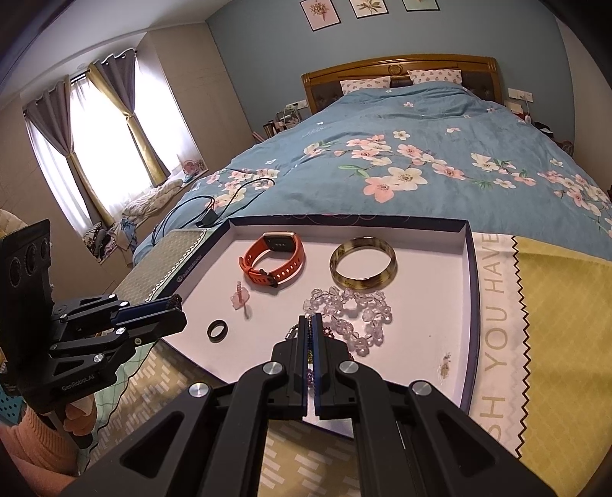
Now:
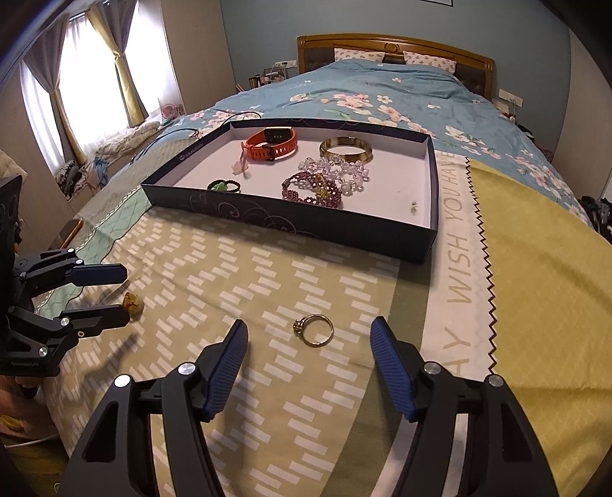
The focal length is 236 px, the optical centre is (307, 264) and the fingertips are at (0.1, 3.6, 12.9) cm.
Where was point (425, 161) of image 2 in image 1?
[463, 260]
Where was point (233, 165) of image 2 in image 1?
[231, 297]
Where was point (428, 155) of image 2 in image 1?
[467, 252]
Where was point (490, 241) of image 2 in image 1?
[534, 389]
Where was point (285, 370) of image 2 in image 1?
out of view
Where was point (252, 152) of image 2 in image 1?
[251, 277]
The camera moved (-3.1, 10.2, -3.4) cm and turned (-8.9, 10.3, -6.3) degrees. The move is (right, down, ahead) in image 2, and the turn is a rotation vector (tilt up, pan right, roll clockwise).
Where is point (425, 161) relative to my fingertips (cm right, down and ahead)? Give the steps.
In image 1: (463, 260)
Lens distortion: too large to triangulate
Depth ~ 23.0 cm
Right of the camera ~ 13.8 cm
Down from the camera ~ -12.0 cm
Offset = (right, down, depth) - fingertips = (13.8, -12.0, 23.0) - (0.1, 3.6, 12.9) = (13.7, -15.6, 10.1) cm
Between the fingers? no
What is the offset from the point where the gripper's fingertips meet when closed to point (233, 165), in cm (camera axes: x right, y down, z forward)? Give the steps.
In image 1: (231, 297)
Lens distortion: too large to triangulate
Depth ~ 24.6 cm
Right of the camera ~ -8.6 cm
Down from the camera ~ -11.5 cm
Offset = (right, down, depth) - fingertips = (-8.6, -11.5, 24.6) - (0.1, 3.6, 12.9) = (-8.7, -15.1, 11.7) cm
Between the fingers? no
